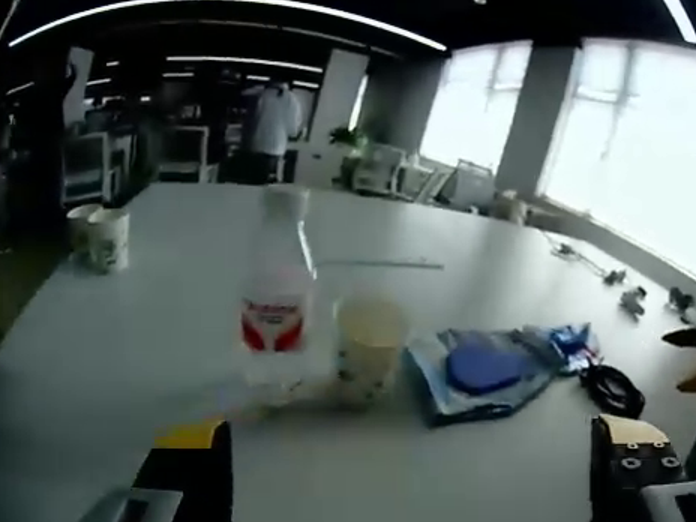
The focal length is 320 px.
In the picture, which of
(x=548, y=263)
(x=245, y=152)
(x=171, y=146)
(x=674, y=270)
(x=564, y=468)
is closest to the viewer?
(x=564, y=468)

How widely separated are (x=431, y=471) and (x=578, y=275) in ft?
3.05

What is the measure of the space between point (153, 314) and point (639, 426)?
1.414ft

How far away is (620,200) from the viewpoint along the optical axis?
176.9 cm

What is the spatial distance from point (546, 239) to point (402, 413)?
1.32m

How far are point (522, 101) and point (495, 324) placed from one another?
3.23 m

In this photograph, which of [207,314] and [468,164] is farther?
[468,164]

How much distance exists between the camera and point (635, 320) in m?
0.58

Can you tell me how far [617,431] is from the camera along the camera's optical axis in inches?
2.49

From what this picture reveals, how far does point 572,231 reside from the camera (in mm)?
2162

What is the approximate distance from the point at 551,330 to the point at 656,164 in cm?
233.7

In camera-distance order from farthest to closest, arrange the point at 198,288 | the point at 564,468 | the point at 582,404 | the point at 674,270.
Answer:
the point at 674,270 > the point at 198,288 > the point at 582,404 > the point at 564,468

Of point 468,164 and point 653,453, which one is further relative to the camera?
point 468,164

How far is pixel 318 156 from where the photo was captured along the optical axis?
3.12 m

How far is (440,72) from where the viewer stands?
4086mm

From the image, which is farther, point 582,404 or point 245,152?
point 245,152

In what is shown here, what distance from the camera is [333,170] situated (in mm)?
3271

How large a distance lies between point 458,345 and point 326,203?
0.69m

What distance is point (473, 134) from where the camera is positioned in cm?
349.3

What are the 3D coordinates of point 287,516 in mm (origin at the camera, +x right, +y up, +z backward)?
(-49, -166, -159)

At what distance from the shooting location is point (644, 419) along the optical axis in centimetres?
25.0

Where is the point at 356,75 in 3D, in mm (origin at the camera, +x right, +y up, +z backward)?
(15, 3416, -5175)

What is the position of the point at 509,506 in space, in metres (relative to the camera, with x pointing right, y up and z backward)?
(0.119, -0.193, -0.171)
